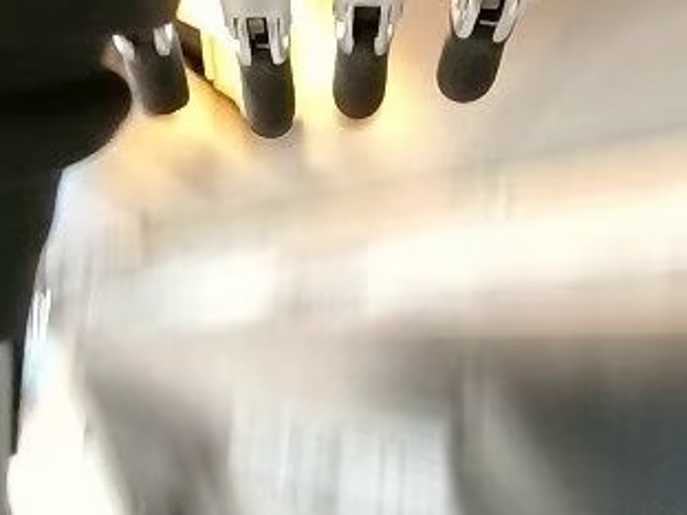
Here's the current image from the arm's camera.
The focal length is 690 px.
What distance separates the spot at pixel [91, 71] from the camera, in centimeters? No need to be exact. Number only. 6
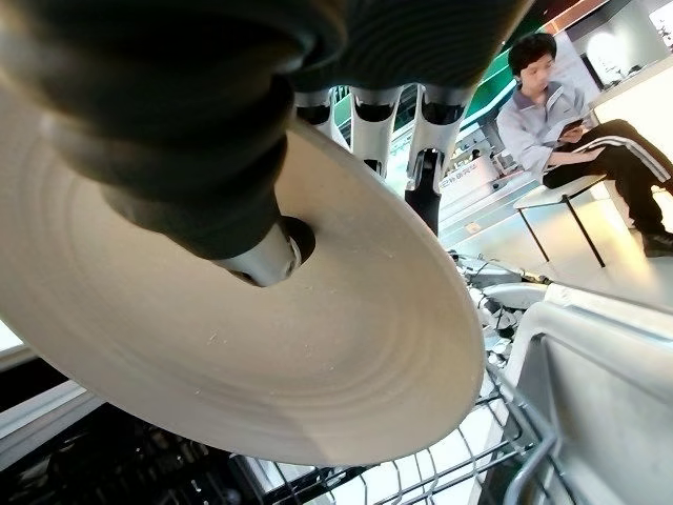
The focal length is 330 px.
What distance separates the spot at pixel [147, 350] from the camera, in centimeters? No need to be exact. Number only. 19
